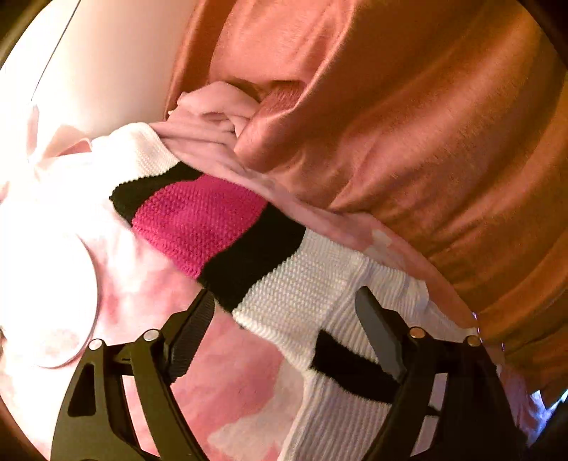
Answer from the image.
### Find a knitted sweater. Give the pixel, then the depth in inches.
(301, 291), 8.6 inches

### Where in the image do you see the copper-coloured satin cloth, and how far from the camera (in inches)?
(408, 124), 8.2 inches

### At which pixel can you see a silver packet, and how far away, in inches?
no silver packet in this image

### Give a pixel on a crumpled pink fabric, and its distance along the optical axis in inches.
(209, 121), 11.2 inches

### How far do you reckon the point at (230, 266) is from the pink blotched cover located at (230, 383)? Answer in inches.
about 4.2 inches

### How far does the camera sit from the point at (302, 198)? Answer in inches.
about 12.0 inches

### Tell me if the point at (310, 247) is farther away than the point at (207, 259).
yes

